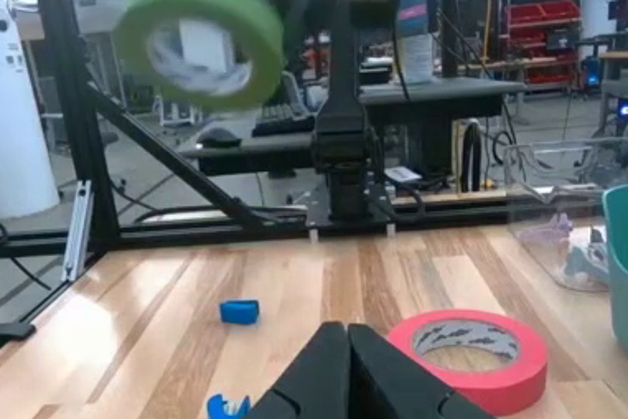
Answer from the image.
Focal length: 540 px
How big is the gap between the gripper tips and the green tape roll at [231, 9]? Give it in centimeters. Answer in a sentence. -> Distance from the claw tips to the green tape roll at [231, 9] is estimated at 33.3 centimeters.
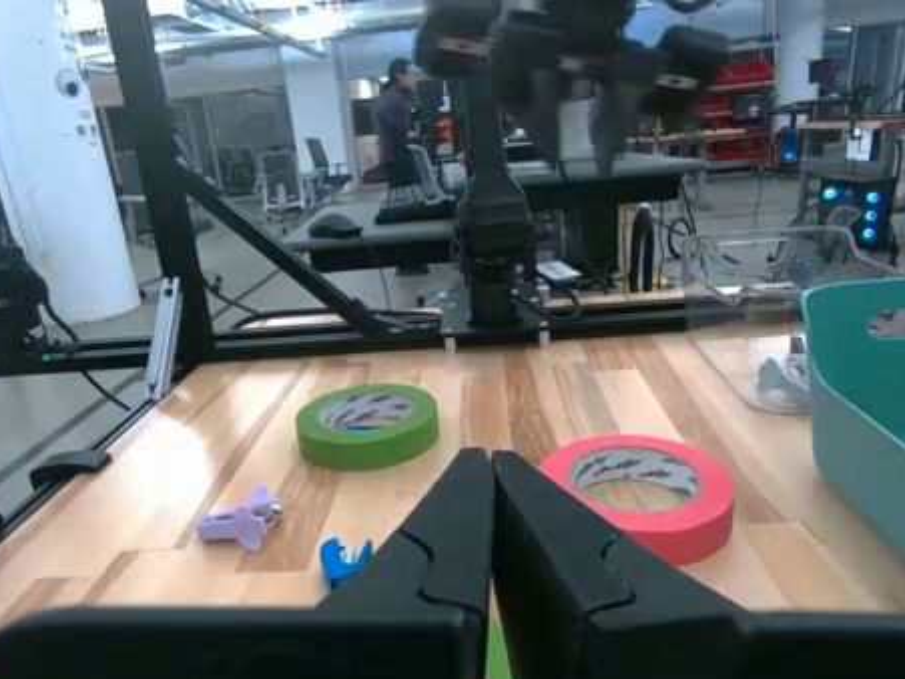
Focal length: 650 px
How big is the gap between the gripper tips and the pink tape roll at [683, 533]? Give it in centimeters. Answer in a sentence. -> Distance from the claw tips to the pink tape roll at [683, 533] is estimated at 29.2 centimeters.
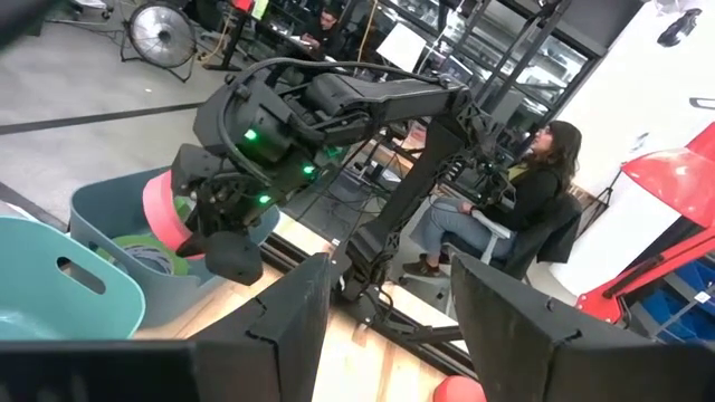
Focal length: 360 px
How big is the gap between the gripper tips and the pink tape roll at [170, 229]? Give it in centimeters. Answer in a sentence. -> Distance from the claw tips to the pink tape roll at [170, 229] is estimated at 36.6 centimeters.
